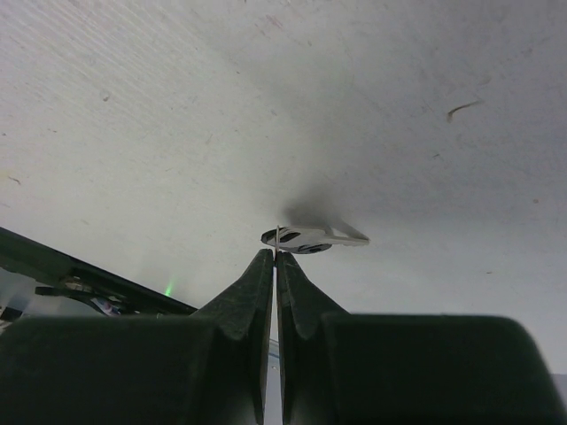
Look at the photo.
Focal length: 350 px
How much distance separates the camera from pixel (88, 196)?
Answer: It's about 19.5 centimetres away.
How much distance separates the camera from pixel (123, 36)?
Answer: It's about 10.1 centimetres away.
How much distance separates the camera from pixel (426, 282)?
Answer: It's about 20.4 centimetres away.
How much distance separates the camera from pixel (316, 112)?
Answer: It's about 11.1 centimetres away.
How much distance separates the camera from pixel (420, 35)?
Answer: It's about 8.4 centimetres away.
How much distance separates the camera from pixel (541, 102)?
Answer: It's about 9.2 centimetres away.
